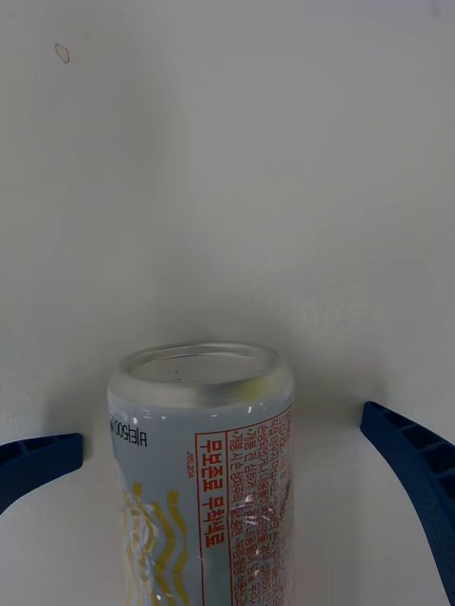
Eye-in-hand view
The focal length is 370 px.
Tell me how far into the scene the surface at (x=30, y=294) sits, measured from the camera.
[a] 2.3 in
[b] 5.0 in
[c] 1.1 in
b
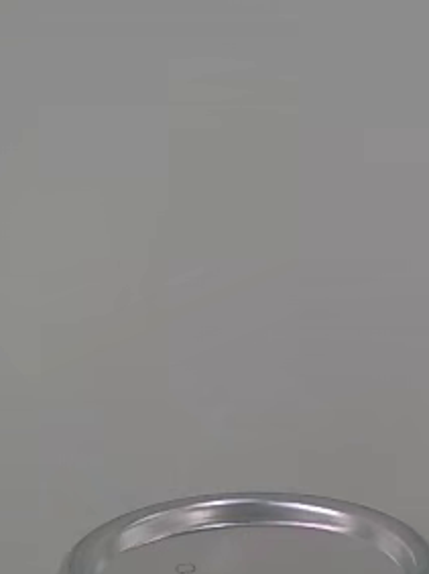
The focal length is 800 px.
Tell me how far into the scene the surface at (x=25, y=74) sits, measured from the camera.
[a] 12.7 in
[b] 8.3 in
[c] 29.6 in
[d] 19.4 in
b
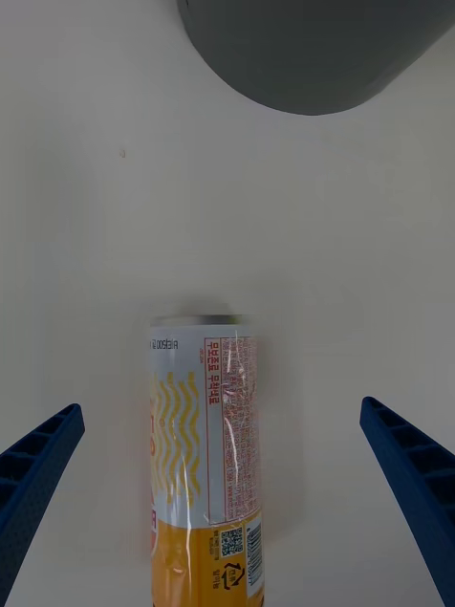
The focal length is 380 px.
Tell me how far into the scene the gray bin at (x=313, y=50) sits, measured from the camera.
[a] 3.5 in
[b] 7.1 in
b
